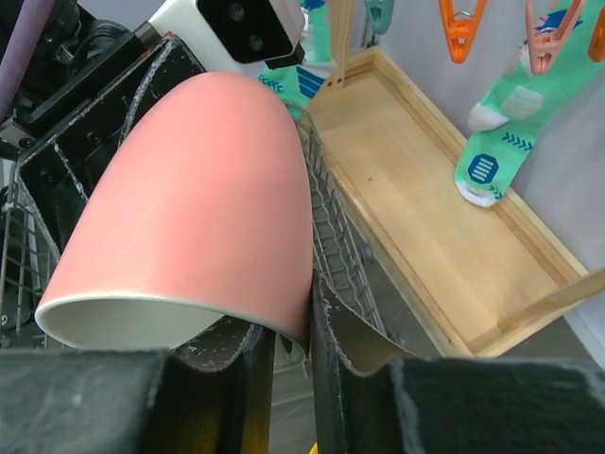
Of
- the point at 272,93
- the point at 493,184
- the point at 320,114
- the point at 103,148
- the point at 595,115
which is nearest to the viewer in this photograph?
the point at 272,93

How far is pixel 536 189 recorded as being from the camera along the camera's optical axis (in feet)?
1.85

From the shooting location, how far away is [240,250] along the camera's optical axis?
10.3 centimetres

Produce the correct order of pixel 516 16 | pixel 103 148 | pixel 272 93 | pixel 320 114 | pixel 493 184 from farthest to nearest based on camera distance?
1. pixel 320 114
2. pixel 493 184
3. pixel 516 16
4. pixel 103 148
5. pixel 272 93

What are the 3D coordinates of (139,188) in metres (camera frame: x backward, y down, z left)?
(-0.107, -0.012, 0.047)

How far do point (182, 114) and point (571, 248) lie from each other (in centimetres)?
60.7

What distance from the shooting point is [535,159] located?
21.61 inches

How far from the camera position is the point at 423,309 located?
50.9cm

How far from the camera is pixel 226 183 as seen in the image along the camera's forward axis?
111mm

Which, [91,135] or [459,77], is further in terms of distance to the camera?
[459,77]

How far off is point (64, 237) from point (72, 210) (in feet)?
0.04

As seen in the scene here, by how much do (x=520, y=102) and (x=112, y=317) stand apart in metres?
0.52

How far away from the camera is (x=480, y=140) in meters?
0.57

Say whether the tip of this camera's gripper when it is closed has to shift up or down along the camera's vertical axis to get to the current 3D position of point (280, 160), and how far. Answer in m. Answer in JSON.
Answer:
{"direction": "up", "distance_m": 0.044}

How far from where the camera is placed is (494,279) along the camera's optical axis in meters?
0.56

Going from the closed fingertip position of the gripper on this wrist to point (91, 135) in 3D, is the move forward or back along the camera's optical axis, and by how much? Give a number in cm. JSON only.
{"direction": "forward", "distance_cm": 2.3}

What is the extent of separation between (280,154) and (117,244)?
0.06 meters

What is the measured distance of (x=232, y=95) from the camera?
13.6cm

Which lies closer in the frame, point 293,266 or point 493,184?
point 293,266

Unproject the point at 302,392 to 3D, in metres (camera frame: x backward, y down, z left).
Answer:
(-0.488, 0.214, -0.001)

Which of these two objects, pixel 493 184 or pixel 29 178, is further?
pixel 493 184

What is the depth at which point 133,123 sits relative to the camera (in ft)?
0.53

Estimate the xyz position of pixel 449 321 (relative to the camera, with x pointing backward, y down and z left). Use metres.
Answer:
(-0.486, 0.120, -0.194)

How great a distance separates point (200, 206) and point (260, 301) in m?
0.03

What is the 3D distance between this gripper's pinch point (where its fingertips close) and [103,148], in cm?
11.4

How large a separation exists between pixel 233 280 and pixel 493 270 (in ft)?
1.85

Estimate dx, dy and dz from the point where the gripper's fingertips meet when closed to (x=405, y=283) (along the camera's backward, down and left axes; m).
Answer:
(-0.372, 0.055, -0.148)
